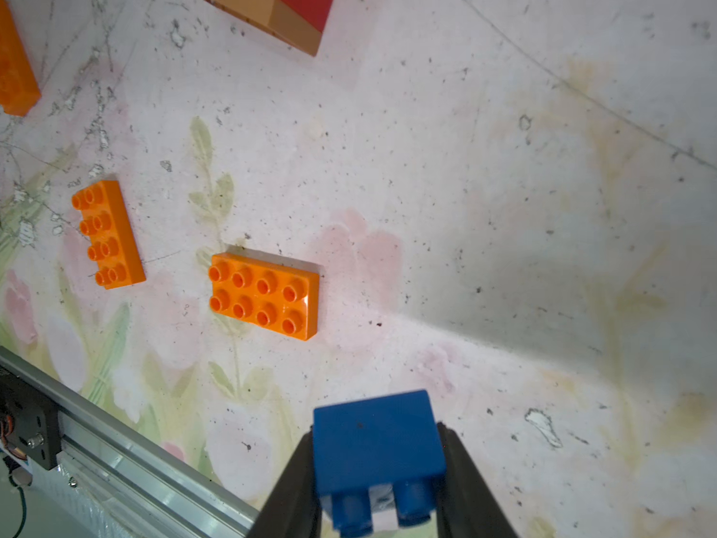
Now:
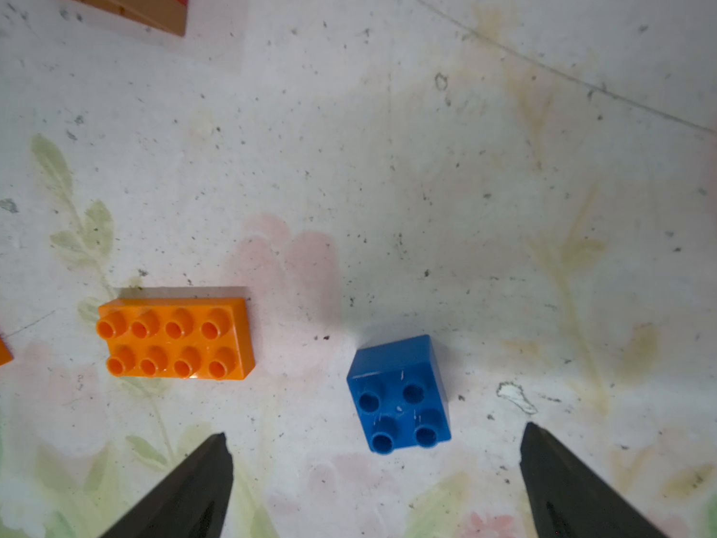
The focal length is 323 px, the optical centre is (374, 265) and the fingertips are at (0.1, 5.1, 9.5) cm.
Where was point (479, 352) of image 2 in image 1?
[514, 374]
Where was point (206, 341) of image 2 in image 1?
[284, 302]
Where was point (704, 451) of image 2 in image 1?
out of view
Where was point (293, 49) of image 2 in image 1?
[400, 77]
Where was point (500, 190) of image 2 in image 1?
[564, 229]
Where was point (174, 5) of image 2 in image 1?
[313, 31]
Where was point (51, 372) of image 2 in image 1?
[168, 296]
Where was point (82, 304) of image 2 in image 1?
[200, 250]
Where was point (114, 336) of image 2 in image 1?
[219, 280]
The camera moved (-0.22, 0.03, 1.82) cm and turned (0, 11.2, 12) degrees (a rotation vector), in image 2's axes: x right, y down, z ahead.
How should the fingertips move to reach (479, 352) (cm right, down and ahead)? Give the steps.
Same point in image 1: (514, 374)
Lens distortion: small, but non-square pixels can throw off triangulation
Depth by eye ≈ 12.9 cm
Right of the camera ≈ 4.2 cm
Down from the camera ≈ 3.2 cm
Offset = (right, down, depth) - fingertips = (4.2, 3.2, 12.9) - (0.1, 5.1, 9.5) = (4.1, -1.9, 3.4) cm
Is that point where the fingertips would close? no
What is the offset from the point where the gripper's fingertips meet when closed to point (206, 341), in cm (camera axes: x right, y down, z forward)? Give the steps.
Same point in image 1: (284, 302)
Lens distortion: small
With the camera's turn undone = (284, 302) rotated by (0, -11.2, -12) degrees = (222, 331)
Disparity in x = 222 - 206 = 16 px
Pixels from centre = 222 - 374 = -152 px
Depth = (focal length × move right - pixels from centre × move ahead) / disparity = (323 × (-0.22) - (-152) × 1.82) / 16 = (-71.06 - (-276.64)) / 16 = 205.58 / 16 = 12.8 cm
Right of the camera ≈ -6.6 cm
Down from the camera ≈ 2.8 cm
Offset = (right, down, depth) - fingertips = (-6.6, 2.8, 12.8) - (0.1, 5.1, 9.5) = (-6.7, -2.3, 3.3) cm
Is that point where the fingertips would close? no
